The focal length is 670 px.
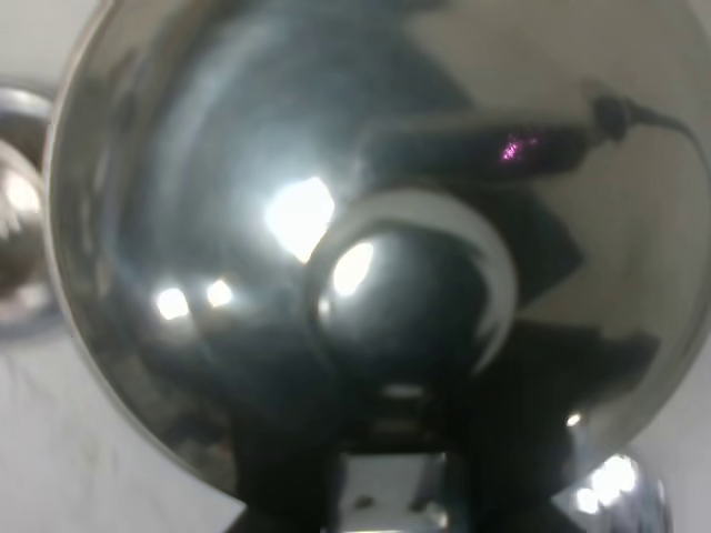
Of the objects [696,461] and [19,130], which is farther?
[696,461]

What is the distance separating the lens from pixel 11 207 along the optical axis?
0.776ft

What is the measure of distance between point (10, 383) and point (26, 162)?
0.082 metres

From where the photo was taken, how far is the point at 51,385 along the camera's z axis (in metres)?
0.255

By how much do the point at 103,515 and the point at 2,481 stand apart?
0.040 m

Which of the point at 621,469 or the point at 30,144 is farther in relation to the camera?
the point at 621,469

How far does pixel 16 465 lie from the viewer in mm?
257

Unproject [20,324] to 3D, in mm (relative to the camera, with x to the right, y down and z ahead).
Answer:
(-123, 21, 249)

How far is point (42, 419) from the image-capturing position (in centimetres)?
25.6

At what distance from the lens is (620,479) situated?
1.047 feet

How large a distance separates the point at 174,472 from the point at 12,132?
141 millimetres

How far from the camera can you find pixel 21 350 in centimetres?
25.2

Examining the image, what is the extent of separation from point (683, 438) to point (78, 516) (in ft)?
0.883

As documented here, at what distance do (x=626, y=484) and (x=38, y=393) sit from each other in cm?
25.9

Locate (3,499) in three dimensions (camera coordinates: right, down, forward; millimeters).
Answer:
(-134, 88, 259)

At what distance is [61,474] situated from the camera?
0.262m

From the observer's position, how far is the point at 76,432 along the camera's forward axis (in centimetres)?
26.0

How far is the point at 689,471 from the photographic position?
326mm

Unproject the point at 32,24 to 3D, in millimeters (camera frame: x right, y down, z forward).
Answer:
(-110, -82, 232)

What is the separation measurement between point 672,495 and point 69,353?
0.279 meters
